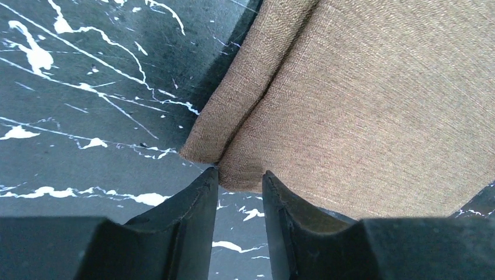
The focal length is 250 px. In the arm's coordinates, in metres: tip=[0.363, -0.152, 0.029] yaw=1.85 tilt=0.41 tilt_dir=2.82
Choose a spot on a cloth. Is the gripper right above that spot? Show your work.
Cloth: pixel (349, 105)
Spot straight below the gripper: (237, 167)
Offset right in the image ≈ 0.071 m
Offset up in the image ≈ 0.033 m
Image right, in the arm's axes = (cos(yaw), sin(yaw)) = (cos(1.85), sin(1.85)) = (-0.276, 0.961)
Image up, in the arm's axes = (-sin(yaw), cos(yaw)) = (-0.961, -0.276)
Move = offset right × image right + offset up × image up = 0.071 × (-0.276, 0.961) + 0.033 × (-0.961, -0.276) = (-0.051, 0.059) m
Goal = tip + move = (0.363, -0.152) + (-0.051, 0.059) = (0.312, -0.093) m
Length of the move = √((-0.051)² + 0.059²) = 0.078 m
Lined up (within 0.02 m)? 0.078 ≥ 0.02, so no
